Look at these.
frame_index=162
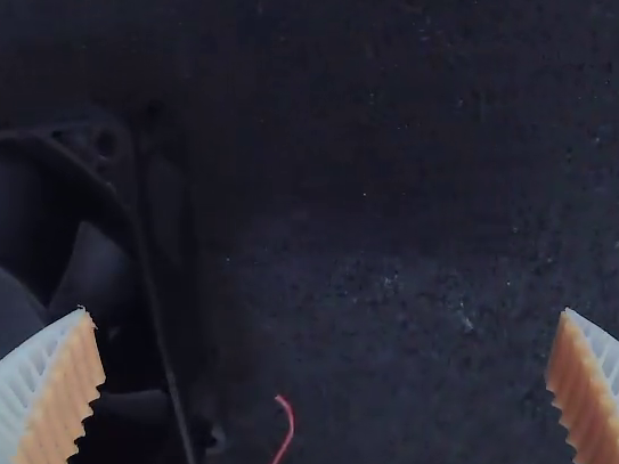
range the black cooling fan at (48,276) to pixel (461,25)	101 mm.
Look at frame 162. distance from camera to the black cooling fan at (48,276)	115 mm.
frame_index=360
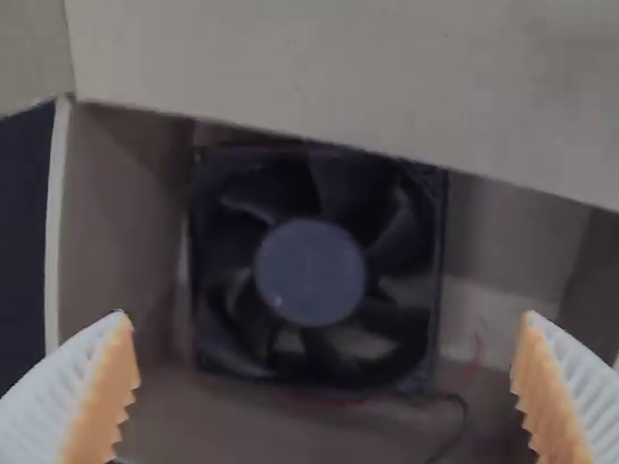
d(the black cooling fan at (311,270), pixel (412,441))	89 mm.
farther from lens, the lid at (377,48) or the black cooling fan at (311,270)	The black cooling fan.
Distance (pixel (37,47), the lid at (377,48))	91 mm.
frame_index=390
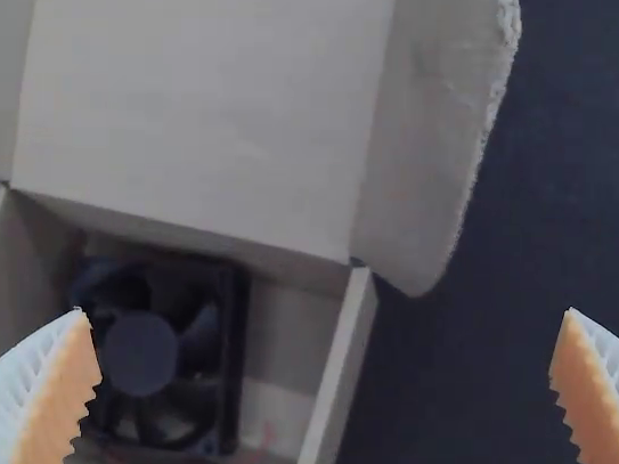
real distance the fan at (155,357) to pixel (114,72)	137 mm.
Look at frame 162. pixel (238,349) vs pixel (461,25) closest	Pixel (461,25).
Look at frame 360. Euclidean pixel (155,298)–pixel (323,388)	81 mm.
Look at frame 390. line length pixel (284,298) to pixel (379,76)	146 mm.
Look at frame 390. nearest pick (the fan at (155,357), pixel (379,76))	Pixel (379,76).
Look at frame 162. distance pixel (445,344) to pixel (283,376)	41 mm.
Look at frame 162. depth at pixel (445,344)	149 mm.
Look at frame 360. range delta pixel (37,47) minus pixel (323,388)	-98 mm.
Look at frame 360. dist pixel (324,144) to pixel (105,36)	93 mm.
